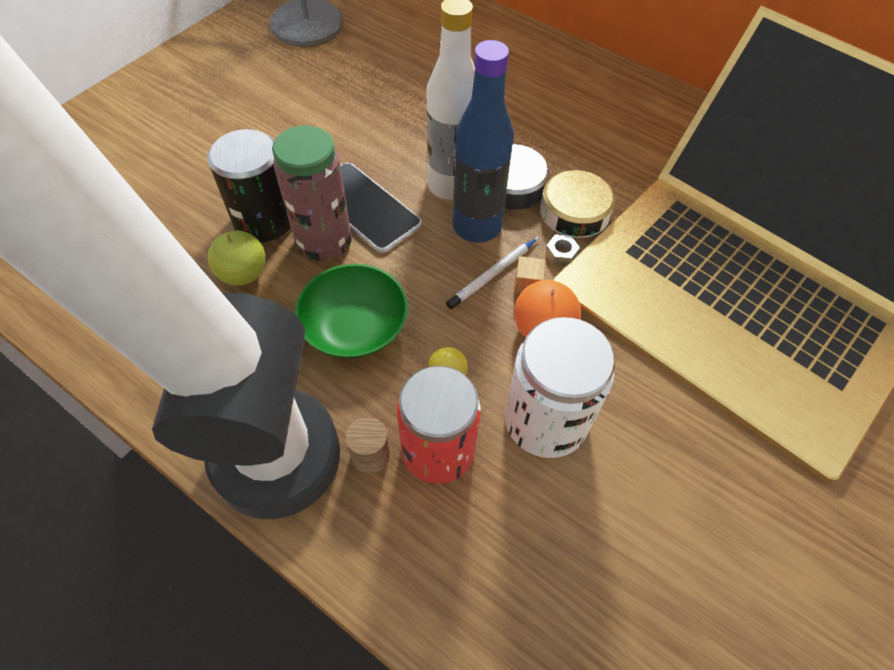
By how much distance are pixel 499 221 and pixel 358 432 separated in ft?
1.019

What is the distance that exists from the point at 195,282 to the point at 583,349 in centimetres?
30.6

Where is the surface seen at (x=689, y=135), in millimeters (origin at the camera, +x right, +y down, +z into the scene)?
(293, -241, 772)

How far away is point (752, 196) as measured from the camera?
0.749 m

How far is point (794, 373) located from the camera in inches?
25.87

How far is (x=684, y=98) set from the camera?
90.6 cm

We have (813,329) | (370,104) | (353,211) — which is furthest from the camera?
(370,104)

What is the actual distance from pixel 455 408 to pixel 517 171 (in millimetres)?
368

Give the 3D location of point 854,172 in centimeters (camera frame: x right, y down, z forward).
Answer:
(43.7, -17.4, 68.7)

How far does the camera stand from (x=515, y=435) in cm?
60.9

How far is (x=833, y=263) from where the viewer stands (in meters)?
0.720

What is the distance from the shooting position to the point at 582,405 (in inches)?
20.57

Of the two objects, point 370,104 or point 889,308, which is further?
point 370,104

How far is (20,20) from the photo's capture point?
0.781 meters

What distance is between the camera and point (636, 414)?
64.2cm

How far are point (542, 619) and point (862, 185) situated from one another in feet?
1.840

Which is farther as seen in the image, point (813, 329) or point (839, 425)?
point (813, 329)

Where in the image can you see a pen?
(489, 274)
